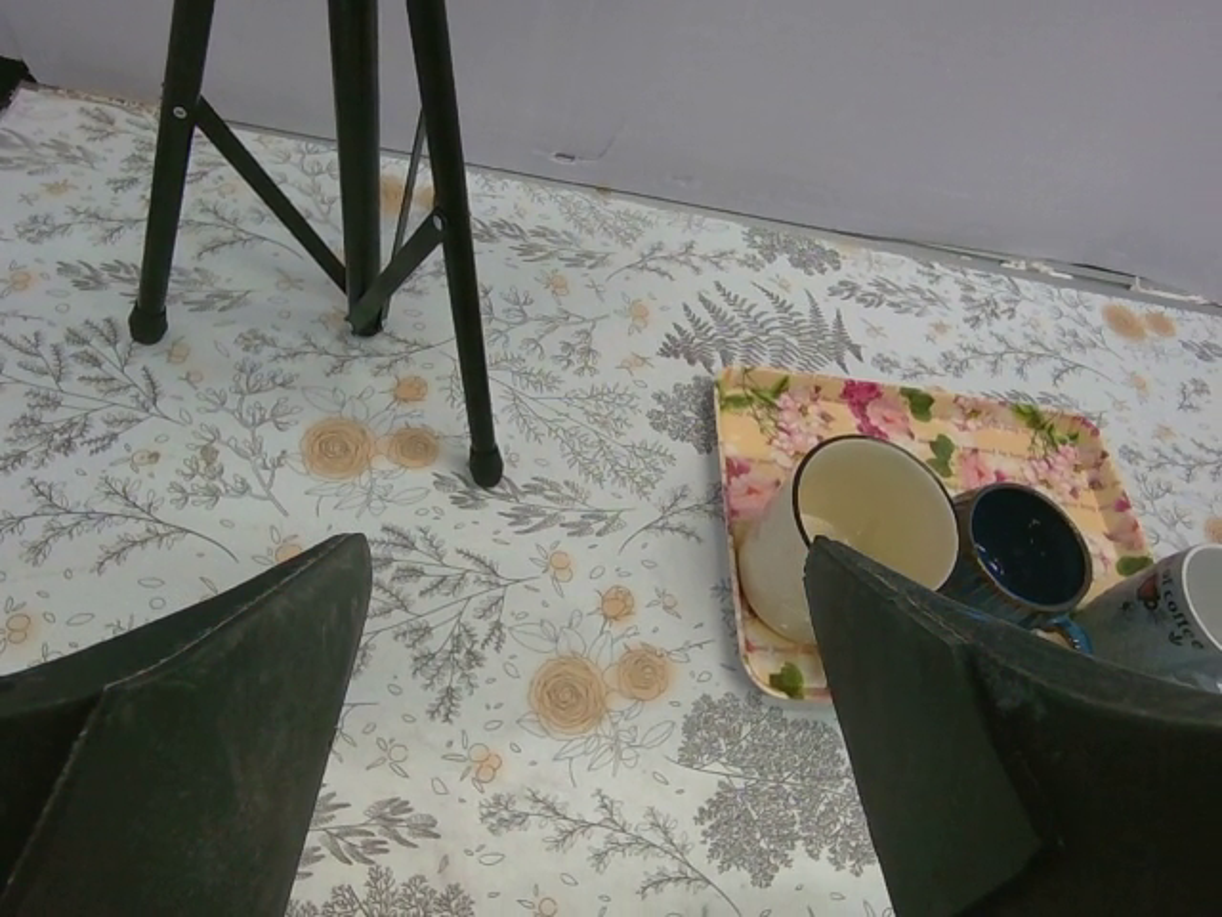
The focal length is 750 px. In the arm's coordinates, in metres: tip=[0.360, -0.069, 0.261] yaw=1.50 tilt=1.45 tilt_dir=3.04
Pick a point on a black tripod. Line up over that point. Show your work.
Black tripod: pixel (354, 172)
Where the gripper would land: (466, 776)
Offset right in the image ≈ -0.088 m
Offset up in the image ≈ 0.235 m
Image right, in the arm's axes = (cos(yaw), sin(yaw)) = (cos(1.50), sin(1.50)) = (0.071, 0.997)
Image up, in the arm's axes = (-sin(yaw), cos(yaw)) = (-0.997, 0.071)
Move = offset right * image right + offset up * image up = -0.088 * (0.071, 0.997) + 0.235 * (-0.997, 0.071) = (-0.241, -0.071) m
Goal = tip + move = (0.360, -0.069) + (-0.241, -0.071) = (0.119, -0.140) m
Distance to move = sqrt((-0.241)^2 + (-0.071)^2) = 0.251 m
Lined up to begin with (within 0.02 m)? 0.251 >= 0.02, so no
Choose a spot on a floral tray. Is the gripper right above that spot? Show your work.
Floral tray: pixel (764, 411)
Where the gripper would land: (466, 776)
Offset right in the image ≈ 0.169 m
Offset up in the image ≈ 0.228 m
Image right, in the arm's axes = (cos(yaw), sin(yaw)) = (cos(1.50), sin(1.50)) = (0.071, 0.997)
Image up, in the arm's axes = (-sin(yaw), cos(yaw)) = (-0.997, 0.071)
Move = offset right * image right + offset up * image up = 0.169 * (0.071, 0.997) + 0.228 * (-0.997, 0.071) = (-0.215, 0.185) m
Goal = tip + move = (0.360, -0.069) + (-0.215, 0.185) = (0.145, 0.116) m
Distance to move = sqrt((-0.215)^2 + 0.185^2) = 0.284 m
Lined up (within 0.02 m)? 0.284 >= 0.02, so no
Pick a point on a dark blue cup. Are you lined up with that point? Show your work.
Dark blue cup: pixel (1026, 549)
Where the gripper would land: (466, 776)
Offset right in the image ≈ 0.308 m
Offset up in the image ≈ 0.128 m
Image right, in the arm's axes = (cos(yaw), sin(yaw)) = (cos(1.50), sin(1.50)) = (0.071, 0.997)
Image up, in the arm's axes = (-sin(yaw), cos(yaw)) = (-0.997, 0.071)
Move = offset right * image right + offset up * image up = 0.308 * (0.071, 0.997) + 0.128 * (-0.997, 0.071) = (-0.106, 0.316) m
Goal = tip + move = (0.360, -0.069) + (-0.106, 0.316) = (0.254, 0.247) m
Distance to move = sqrt((-0.106)^2 + 0.316^2) = 0.333 m
Lined up (within 0.02 m)? 0.333 >= 0.02, so no
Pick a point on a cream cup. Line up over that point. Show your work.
Cream cup: pixel (850, 526)
Where the gripper would land: (466, 776)
Offset right in the image ≈ 0.206 m
Offset up in the image ≈ 0.140 m
Image right, in the arm's axes = (cos(yaw), sin(yaw)) = (cos(1.50), sin(1.50)) = (0.071, 0.997)
Image up, in the arm's axes = (-sin(yaw), cos(yaw)) = (-0.997, 0.071)
Move = offset right * image right + offset up * image up = 0.206 * (0.071, 0.997) + 0.140 * (-0.997, 0.071) = (-0.125, 0.215) m
Goal = tip + move = (0.360, -0.069) + (-0.125, 0.215) = (0.235, 0.146) m
Distance to move = sqrt((-0.125)^2 + 0.215^2) = 0.249 m
Lined up to begin with (within 0.02 m)? 0.249 >= 0.02, so no
